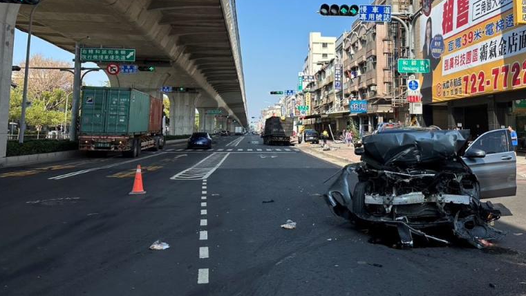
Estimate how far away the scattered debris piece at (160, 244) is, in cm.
628.9
